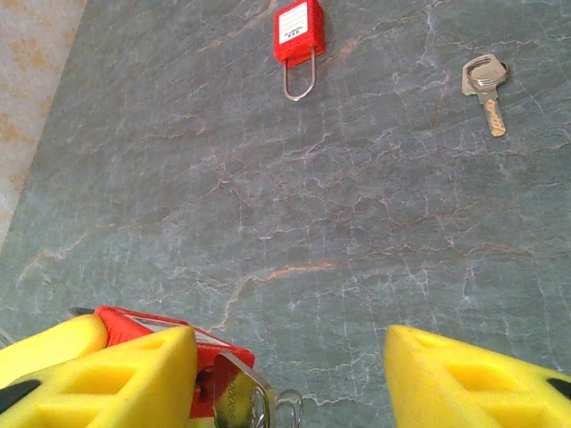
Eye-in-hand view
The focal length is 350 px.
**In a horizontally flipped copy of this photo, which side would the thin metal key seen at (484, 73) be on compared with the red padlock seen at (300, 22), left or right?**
left

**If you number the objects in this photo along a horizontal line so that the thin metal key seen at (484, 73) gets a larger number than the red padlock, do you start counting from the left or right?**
left

